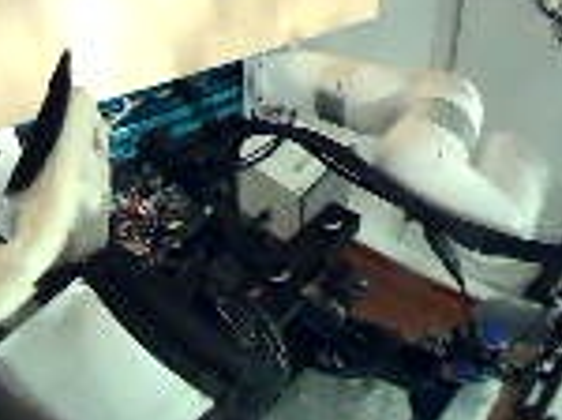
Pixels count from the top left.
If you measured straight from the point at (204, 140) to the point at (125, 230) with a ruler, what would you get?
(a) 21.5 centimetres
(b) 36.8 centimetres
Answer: a
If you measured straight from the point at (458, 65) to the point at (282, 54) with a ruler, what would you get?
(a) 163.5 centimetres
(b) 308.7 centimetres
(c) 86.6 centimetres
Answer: c
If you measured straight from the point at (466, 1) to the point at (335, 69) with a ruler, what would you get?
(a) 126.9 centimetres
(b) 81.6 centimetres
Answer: b
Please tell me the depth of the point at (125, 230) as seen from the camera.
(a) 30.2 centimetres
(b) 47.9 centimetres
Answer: b
